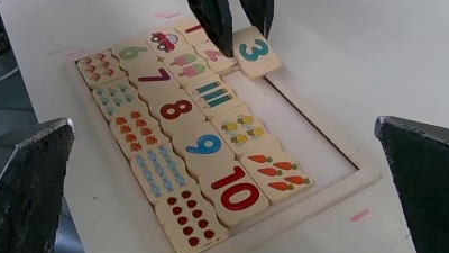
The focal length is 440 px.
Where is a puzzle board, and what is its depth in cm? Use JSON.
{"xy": [278, 168], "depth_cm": 24.8}
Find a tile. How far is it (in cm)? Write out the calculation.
Position in the image: (194, 229)
Edge pixels: (177, 194), (206, 249)
Size in pixels = √((206 - 177)² + (249 - 194)²) = 62 px
Actual size ≈ 3.4 cm
Distance from the camera = focal length · actual size / size in pixels = 440 · 3.4 / 62 = 24.1 cm
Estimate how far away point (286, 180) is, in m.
0.242
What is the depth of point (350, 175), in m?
0.243
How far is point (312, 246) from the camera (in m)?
0.216
